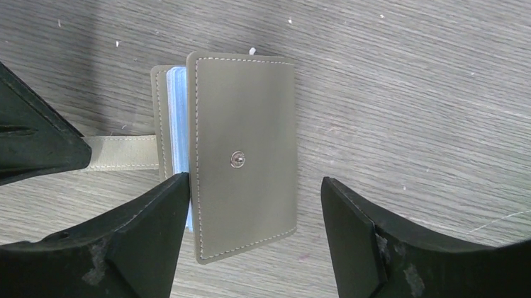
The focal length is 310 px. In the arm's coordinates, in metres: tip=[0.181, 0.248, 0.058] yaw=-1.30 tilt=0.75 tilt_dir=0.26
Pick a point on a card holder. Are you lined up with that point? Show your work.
Card holder: at (244, 156)
Spot straight below the gripper: (253, 178)
Offset right in the image ≈ -0.004 m
Offset up in the image ≈ 0.012 m
Image right, in the arm's axes = (cos(yaw), sin(yaw)) = (cos(-1.30), sin(-1.30)) = (0.267, -0.964)
Image up, in the arm's axes = (-sin(yaw), cos(yaw)) = (0.964, 0.267)
Move = offset right × image right + offset up × image up = -0.004 × (0.267, -0.964) + 0.012 × (0.964, 0.267) = (0.011, 0.007) m
New position = tip + move = (0.181, 0.248) + (0.011, 0.007) = (0.192, 0.255) m
Length of the move = √(0.011² + 0.007²) = 0.013 m
Lined up (within 0.02 m)? 0.013 < 0.02, so yes
